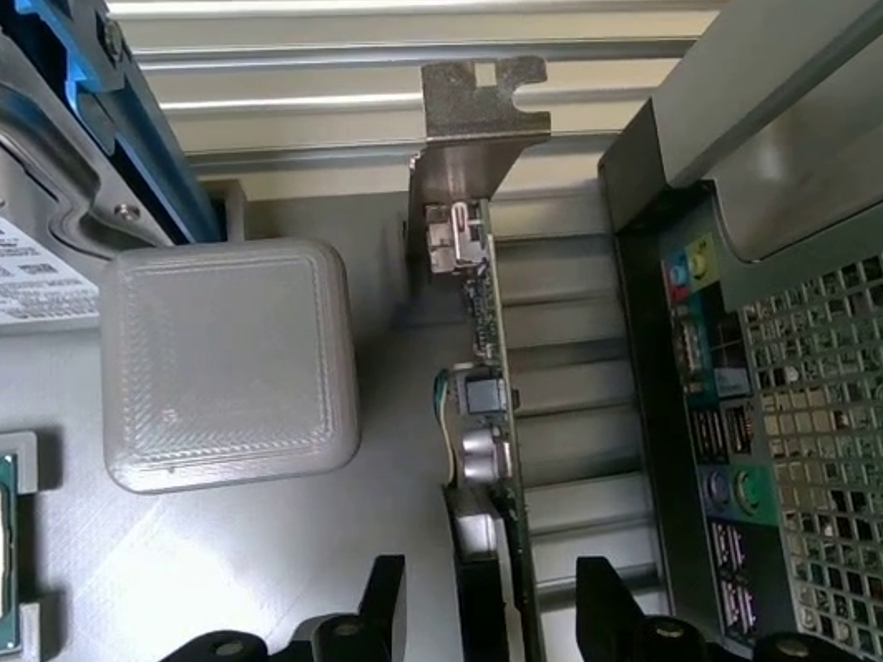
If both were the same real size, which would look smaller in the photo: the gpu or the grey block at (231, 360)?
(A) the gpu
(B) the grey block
A
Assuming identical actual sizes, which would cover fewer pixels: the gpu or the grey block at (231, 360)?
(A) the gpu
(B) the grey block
A
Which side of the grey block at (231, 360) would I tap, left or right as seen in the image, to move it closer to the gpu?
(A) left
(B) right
A
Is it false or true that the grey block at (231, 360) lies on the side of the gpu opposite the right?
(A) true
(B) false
A
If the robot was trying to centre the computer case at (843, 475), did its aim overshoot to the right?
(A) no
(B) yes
A
